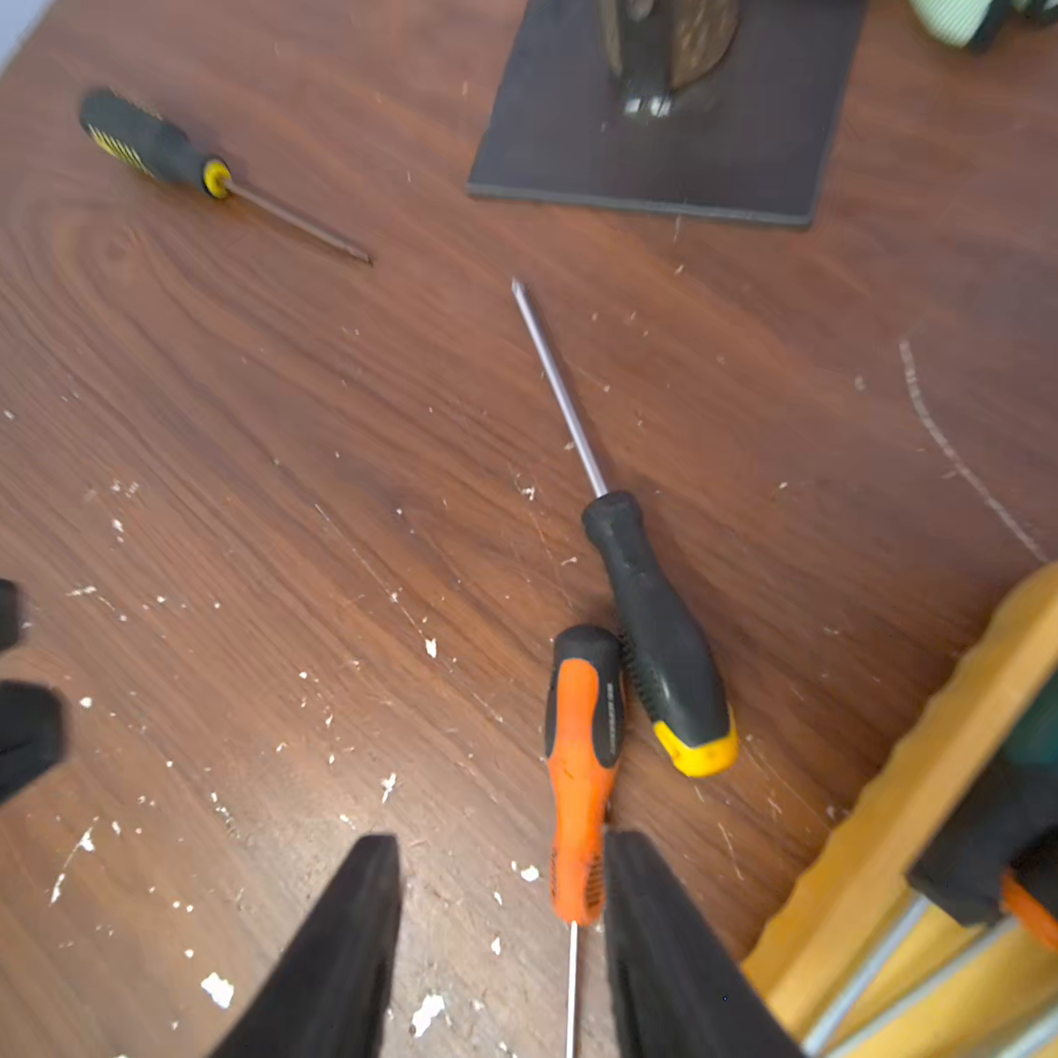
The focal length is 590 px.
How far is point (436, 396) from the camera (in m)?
0.255
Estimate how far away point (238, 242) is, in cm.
31.0
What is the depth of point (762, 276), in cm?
22.8
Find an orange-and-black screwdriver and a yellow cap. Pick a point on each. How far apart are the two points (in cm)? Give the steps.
Orange-and-black screwdriver: at (580, 778), depth: about 18.4 cm
Yellow cap: at (708, 757), depth: about 17.5 cm
Difference in the image plane: about 3.7 cm
Depth difference = 18.4 - 17.5 = 0.9 cm
Distance = sqrt(difference in the image plane^2 + depth difference^2) = sqrt(3.7^2 + 0.9^2) = 3.8 cm
